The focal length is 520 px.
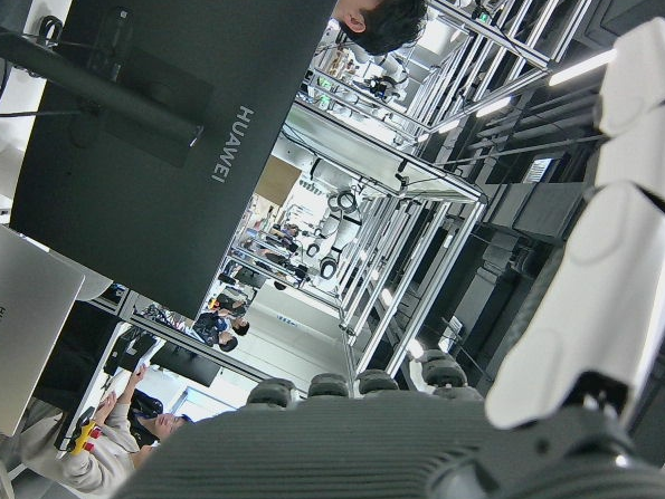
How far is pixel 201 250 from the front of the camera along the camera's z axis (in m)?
0.741

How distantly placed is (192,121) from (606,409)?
615mm

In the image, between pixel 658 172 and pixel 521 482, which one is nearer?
pixel 521 482

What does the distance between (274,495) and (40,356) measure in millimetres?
911

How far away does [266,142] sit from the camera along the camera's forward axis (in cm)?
69.7

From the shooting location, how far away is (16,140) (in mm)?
889

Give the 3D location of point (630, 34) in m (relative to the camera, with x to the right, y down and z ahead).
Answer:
(0.076, -0.055, 0.131)

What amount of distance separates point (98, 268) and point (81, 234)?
0.055 m

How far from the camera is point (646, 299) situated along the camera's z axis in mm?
98

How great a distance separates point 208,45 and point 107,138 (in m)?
0.191

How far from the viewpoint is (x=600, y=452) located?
0.280 ft

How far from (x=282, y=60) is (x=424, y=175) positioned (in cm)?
165.9

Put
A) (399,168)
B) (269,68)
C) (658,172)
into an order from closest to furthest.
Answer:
1. (658,172)
2. (269,68)
3. (399,168)

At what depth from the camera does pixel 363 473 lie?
3.75 inches

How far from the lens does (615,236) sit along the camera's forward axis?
4.14 inches

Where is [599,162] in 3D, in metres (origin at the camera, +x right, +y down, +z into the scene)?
(0.063, -0.021, 0.122)

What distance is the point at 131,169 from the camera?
718 millimetres

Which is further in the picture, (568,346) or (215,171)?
(215,171)

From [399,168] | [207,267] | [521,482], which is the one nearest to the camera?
[521,482]

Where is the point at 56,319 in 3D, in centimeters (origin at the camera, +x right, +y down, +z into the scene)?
(-45.3, 11.6, 84.9)

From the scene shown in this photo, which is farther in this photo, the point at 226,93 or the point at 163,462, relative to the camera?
the point at 226,93

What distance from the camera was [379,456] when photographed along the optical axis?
0.100 m
